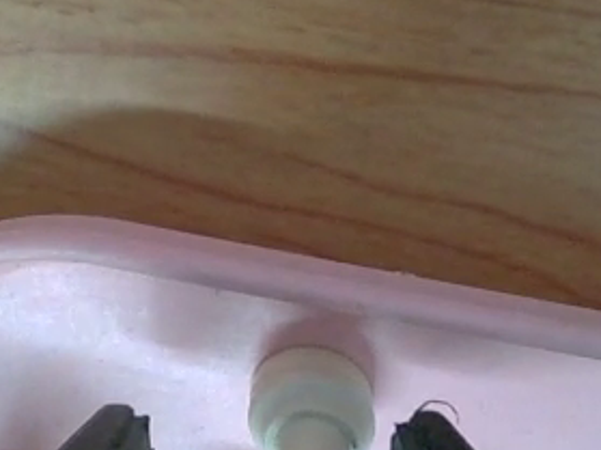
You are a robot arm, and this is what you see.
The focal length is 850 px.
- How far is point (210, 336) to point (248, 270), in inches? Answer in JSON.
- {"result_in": 0.8}
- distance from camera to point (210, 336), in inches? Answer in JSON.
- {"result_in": 4.2}
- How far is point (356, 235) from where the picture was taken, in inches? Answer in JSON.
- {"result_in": 4.1}
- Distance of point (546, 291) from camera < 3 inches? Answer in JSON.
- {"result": false}
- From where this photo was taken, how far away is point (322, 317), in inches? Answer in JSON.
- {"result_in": 4.2}
